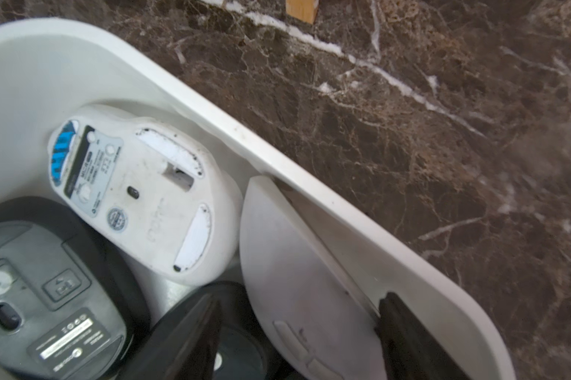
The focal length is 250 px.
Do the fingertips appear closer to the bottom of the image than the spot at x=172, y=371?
no
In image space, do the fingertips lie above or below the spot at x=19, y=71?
below
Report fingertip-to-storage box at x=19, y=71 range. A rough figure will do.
143 millimeters
